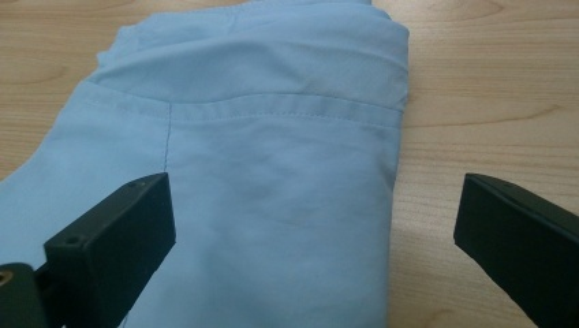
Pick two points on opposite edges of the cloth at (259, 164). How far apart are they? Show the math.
Physical span ≈ 15.5 cm
Edges: (23, 164), (396, 164)
Span in the image = 396 - 23 = 373 px
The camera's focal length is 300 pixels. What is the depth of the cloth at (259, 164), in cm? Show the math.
Depth = focal length * physical span / span in the image = 300 * 15.5 / 373 = 12.5 cm
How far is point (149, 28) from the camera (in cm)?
14.5
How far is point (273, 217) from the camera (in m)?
0.101
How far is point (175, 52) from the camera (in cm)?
12.7
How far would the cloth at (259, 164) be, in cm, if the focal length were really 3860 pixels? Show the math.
Depth = focal length * physical span / span in the image = 3860 * 15.5 / 373 = 160.4 cm
